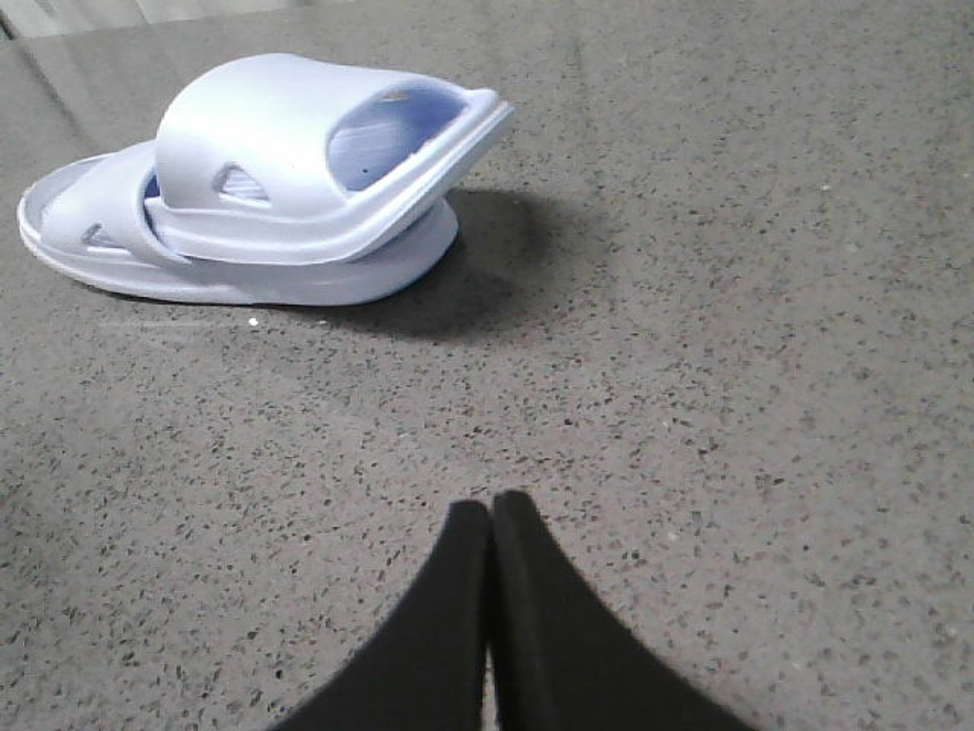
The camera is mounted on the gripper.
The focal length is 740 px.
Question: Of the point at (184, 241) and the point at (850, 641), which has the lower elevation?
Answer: the point at (850, 641)

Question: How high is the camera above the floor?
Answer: 7.6 in

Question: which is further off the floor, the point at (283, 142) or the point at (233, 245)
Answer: the point at (283, 142)

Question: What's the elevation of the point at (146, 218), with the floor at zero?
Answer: 2.0 in

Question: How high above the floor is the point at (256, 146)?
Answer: 3.4 in

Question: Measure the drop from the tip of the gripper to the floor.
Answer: 3.6 in

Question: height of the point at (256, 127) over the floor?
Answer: 3.6 in

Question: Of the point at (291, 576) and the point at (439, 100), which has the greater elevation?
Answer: the point at (439, 100)

